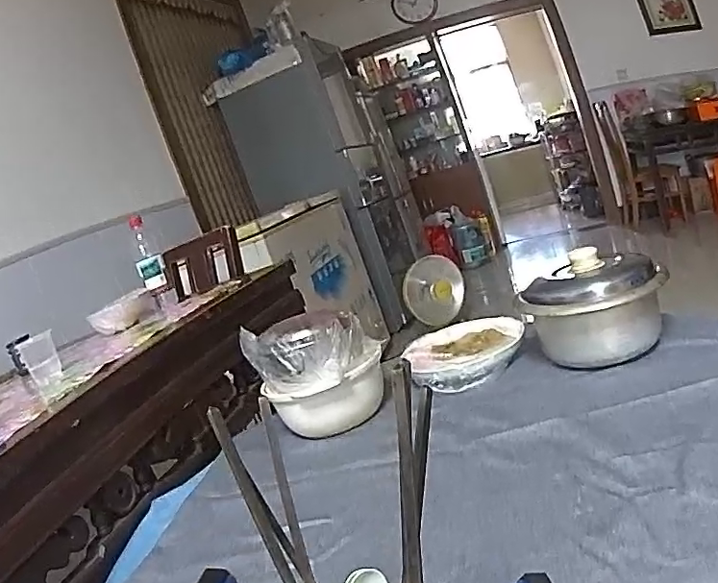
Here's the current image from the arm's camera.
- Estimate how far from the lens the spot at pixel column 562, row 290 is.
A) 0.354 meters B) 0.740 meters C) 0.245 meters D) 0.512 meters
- B) 0.740 meters
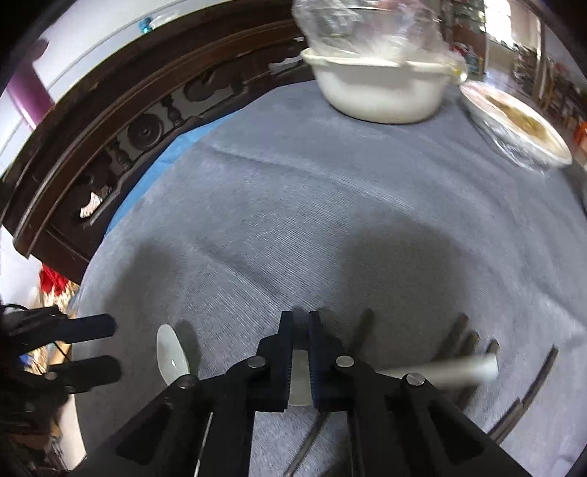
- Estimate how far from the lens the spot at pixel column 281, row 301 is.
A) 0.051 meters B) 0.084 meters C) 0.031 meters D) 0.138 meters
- D) 0.138 meters
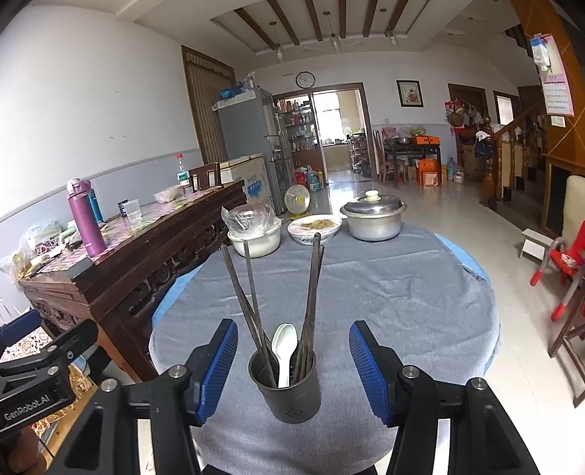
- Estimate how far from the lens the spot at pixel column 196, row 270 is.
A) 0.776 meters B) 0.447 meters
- A) 0.776 meters
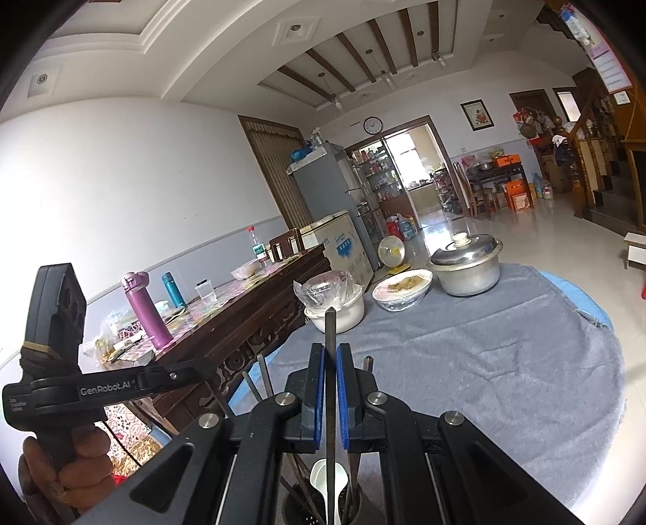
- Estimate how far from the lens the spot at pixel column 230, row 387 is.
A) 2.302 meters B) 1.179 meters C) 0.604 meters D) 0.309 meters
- C) 0.604 meters
